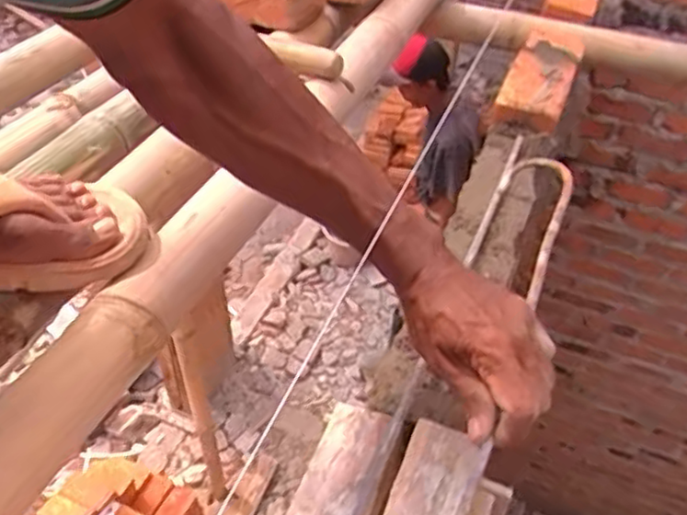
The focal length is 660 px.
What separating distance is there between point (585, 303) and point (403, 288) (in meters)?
1.37

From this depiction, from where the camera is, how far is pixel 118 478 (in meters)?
2.19

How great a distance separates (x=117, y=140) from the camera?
698 mm

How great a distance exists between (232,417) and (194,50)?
7.928ft

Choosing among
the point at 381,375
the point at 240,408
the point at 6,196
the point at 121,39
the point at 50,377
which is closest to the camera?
the point at 121,39

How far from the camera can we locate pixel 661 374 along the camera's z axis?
70.34 inches

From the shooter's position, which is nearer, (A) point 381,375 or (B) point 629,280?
(A) point 381,375

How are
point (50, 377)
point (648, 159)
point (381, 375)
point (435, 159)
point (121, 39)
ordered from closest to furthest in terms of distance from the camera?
point (121, 39)
point (50, 377)
point (381, 375)
point (648, 159)
point (435, 159)

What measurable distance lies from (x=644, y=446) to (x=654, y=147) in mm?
1014

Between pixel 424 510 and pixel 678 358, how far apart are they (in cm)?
151.5

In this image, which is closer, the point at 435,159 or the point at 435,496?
the point at 435,496

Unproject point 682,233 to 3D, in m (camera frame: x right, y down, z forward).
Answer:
(0.791, -0.057, 1.498)

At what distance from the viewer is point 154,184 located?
0.65 m

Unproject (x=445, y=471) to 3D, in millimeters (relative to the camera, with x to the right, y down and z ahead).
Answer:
(76, 159, 488)

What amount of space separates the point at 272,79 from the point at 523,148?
1.593 feet

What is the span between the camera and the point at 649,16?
1.23 m

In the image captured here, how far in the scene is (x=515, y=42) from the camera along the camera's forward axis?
1.03 m

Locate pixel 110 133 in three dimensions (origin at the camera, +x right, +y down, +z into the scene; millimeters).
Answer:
(-235, -125, 688)

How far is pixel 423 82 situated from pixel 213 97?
2188 mm

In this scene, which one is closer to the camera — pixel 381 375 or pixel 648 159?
pixel 381 375

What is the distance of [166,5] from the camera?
0.38 metres

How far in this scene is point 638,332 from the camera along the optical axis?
1.71 m

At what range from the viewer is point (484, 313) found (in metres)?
0.44
